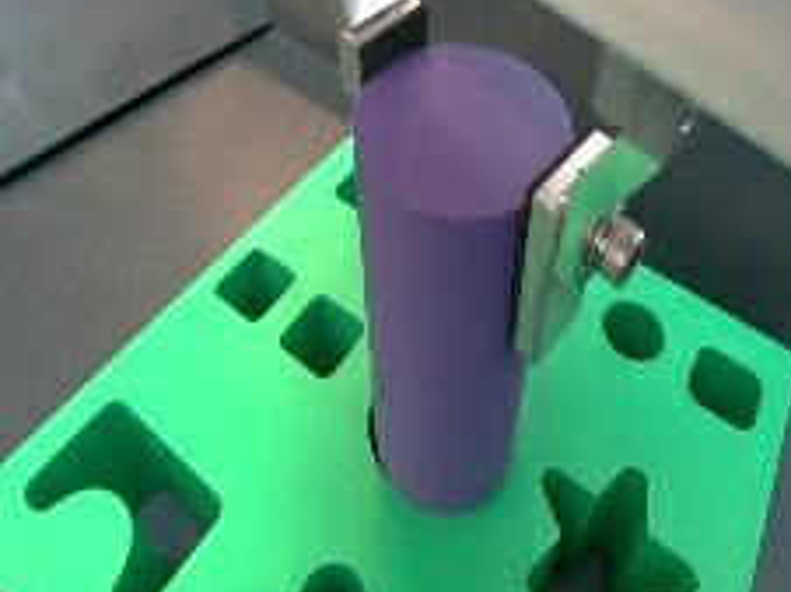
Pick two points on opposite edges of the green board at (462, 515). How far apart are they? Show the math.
True size ≈ 25.0 cm
Endpoints: (47, 425), (751, 579)
Apparent size = √((751 - 47)² + (579 - 425)²) = 721 px
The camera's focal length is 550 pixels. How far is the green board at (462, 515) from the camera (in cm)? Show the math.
Depth = focal length × true size / apparent size = 550 × 25.0 / 721 = 19.1 cm
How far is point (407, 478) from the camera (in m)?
0.178
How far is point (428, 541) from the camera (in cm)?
18.1
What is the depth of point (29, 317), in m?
0.289
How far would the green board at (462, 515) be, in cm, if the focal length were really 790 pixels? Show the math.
Depth = focal length × true size / apparent size = 790 × 25.0 / 721 = 27.4 cm
